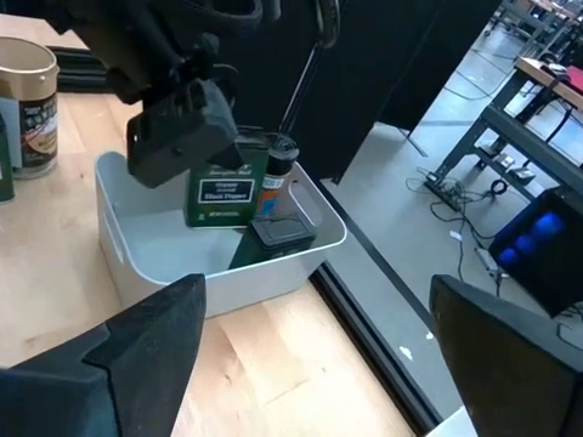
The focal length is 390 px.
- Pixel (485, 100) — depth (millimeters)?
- 4207 mm.
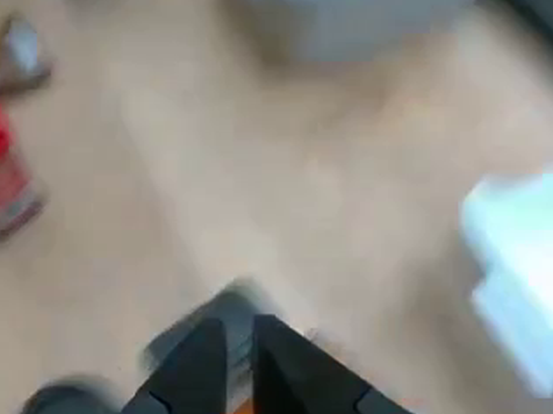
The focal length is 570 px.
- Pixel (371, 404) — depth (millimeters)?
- 71 mm.
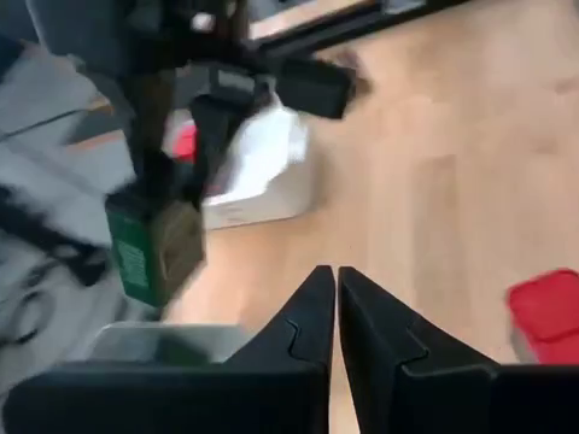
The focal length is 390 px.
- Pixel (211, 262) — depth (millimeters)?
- 495 mm.
